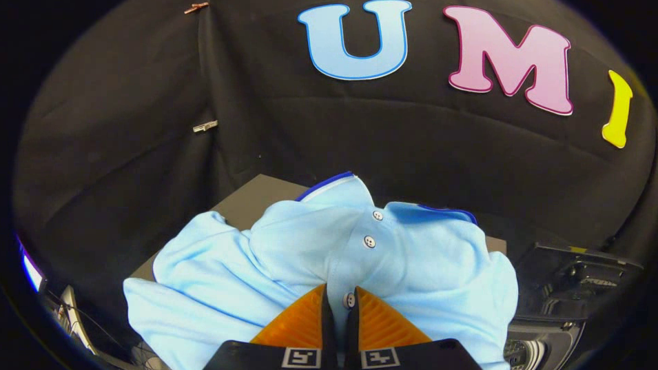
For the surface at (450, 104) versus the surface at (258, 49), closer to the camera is the surface at (450, 104).
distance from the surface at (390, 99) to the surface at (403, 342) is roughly 631mm
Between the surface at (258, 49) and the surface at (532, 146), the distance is 952mm.
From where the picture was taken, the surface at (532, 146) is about 426mm away.
